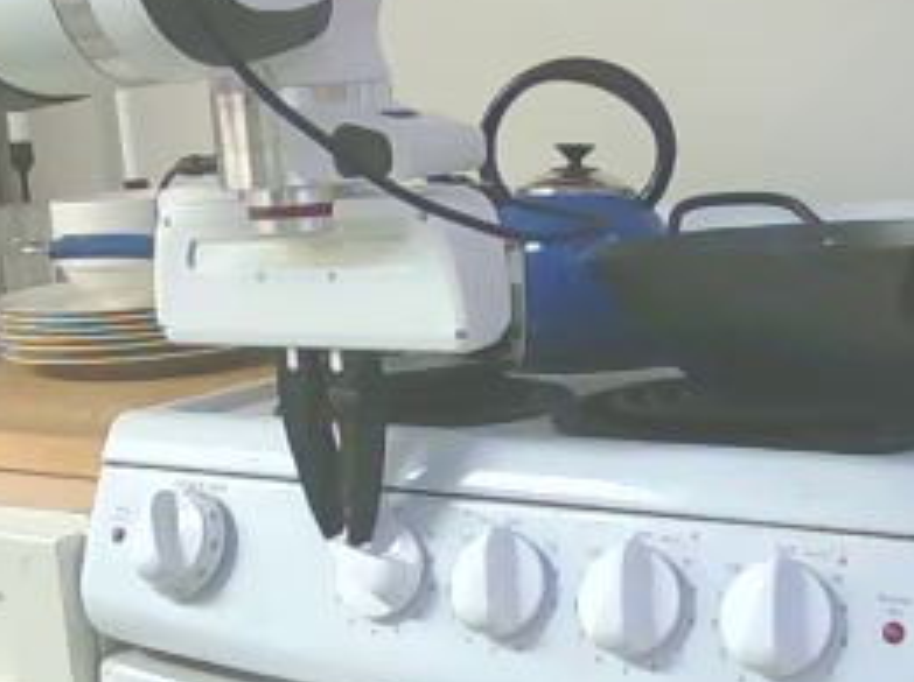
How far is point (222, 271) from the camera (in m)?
0.689
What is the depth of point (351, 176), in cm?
61.8
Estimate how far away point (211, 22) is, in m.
0.547
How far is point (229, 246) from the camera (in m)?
0.688
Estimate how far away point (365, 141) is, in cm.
61.2
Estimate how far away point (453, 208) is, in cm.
61.6
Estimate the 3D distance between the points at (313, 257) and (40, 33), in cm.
16.1
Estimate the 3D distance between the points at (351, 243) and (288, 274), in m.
0.041
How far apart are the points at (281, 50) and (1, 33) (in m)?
0.115
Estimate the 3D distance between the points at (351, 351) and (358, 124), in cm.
11.2
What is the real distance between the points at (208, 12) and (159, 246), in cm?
19.7
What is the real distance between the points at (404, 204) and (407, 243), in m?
0.023
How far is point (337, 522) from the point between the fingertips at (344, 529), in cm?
1.4
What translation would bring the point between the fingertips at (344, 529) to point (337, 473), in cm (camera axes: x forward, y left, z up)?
-1.8, 0.1, 3.0
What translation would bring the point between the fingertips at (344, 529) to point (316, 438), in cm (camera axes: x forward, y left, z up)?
-1.4, 1.2, 4.7
